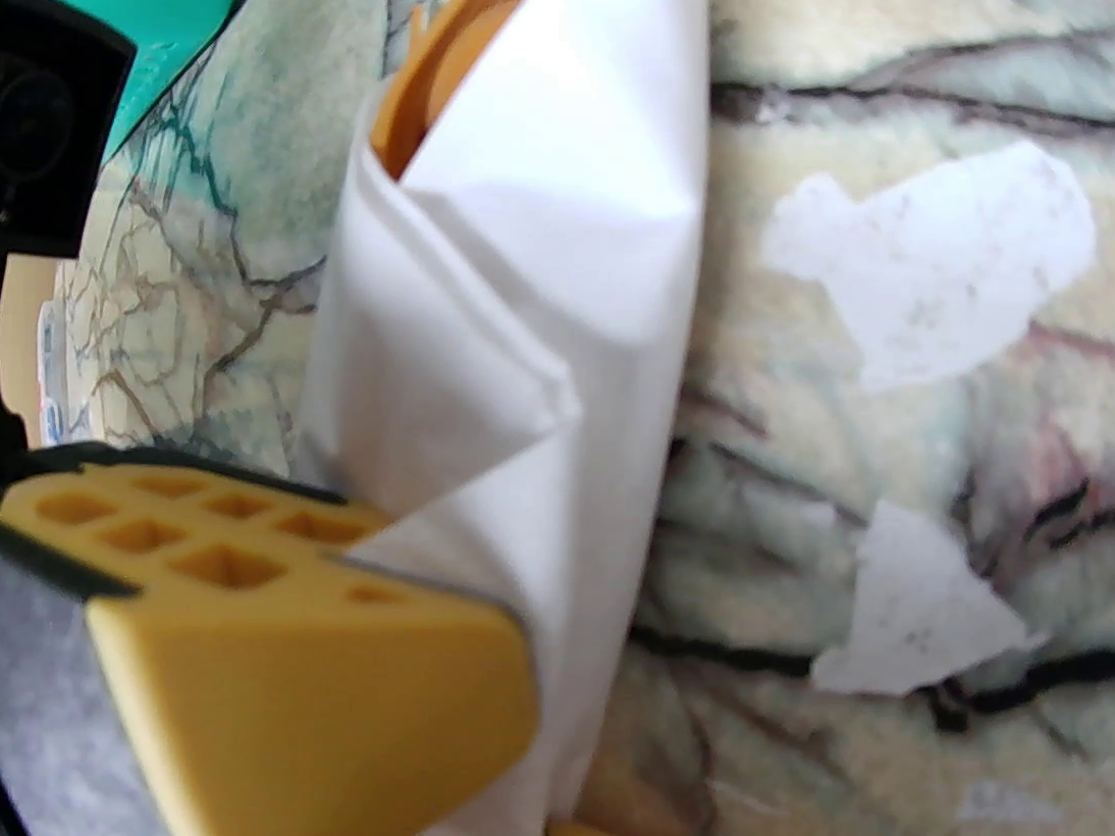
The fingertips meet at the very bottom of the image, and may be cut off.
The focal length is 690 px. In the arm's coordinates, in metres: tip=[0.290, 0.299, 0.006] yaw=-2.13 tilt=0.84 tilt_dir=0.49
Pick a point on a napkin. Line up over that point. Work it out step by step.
Napkin: at (505, 310)
Spot straight below the gripper: (526, 796)
Gap right in the image ≈ 0.010 m (measured parallel to the ground, though from here the point appears left of the landing spot)
Gap up in the image ≈ 0.065 m
Image right, in the arm's axes = (cos(yaw), sin(yaw)) = (cos(-2.13), sin(-2.13)) = (-0.531, -0.848)
Image up, in the arm's axes = (-sin(yaw), cos(yaw)) = (0.848, -0.531)
Move = gap right · image right + gap up · image up = 0.010 · (-0.531, -0.848) + 0.065 · (0.848, -0.531) = (0.050, -0.043) m
New position = tip + move = (0.290, 0.299) + (0.050, -0.043) = (0.340, 0.256) m
Length of the move = √(0.050² + (-0.043)²) = 0.066 m
Lined up already (within 0.02 m)? 0.066 ≥ 0.02, so no
